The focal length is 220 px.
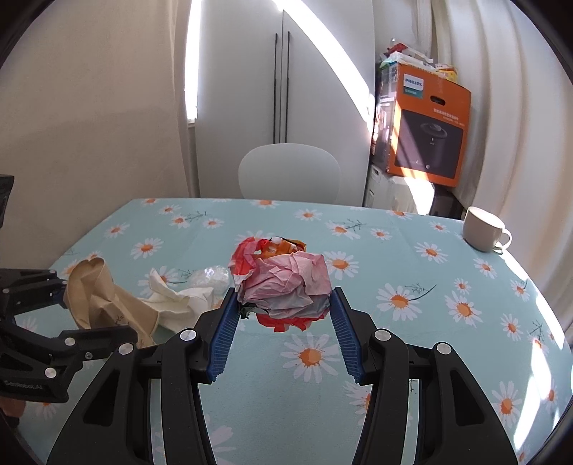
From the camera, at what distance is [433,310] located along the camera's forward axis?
0.705 feet

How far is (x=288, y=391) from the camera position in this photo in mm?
150

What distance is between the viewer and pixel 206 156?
1170mm

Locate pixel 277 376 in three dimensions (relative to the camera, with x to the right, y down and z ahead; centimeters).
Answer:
(-0.3, 11.8, 16.3)

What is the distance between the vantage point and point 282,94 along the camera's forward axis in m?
0.955

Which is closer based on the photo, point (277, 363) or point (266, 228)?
point (277, 363)

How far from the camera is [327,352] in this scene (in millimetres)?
183

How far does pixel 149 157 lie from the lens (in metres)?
0.567

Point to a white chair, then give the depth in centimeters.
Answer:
(288, 171), 82.7 centimeters

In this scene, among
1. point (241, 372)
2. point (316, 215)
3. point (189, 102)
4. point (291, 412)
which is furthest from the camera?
point (189, 102)

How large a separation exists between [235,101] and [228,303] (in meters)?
1.203

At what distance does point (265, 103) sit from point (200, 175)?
0.575 metres

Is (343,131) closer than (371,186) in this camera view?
Yes

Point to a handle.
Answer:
(509, 242)

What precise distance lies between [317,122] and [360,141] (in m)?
0.254

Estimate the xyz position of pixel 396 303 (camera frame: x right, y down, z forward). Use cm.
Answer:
(13.8, 7.8, 23.2)

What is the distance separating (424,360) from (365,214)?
1.348ft

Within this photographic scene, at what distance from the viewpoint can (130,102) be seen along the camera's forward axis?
1.358ft

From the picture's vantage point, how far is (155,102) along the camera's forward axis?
53.1cm
